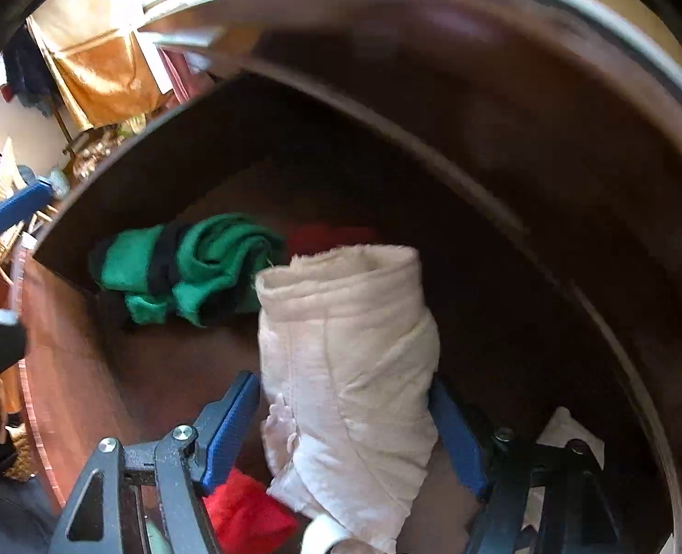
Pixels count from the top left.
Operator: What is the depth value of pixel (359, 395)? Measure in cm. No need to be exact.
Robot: 8cm
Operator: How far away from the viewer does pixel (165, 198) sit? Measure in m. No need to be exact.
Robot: 0.17m
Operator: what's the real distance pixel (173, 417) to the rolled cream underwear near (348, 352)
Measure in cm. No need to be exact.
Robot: 12cm
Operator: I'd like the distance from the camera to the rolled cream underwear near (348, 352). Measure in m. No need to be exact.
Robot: 0.08m
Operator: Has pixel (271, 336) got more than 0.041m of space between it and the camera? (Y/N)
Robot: Y
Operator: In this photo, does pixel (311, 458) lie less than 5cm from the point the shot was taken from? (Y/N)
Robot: N
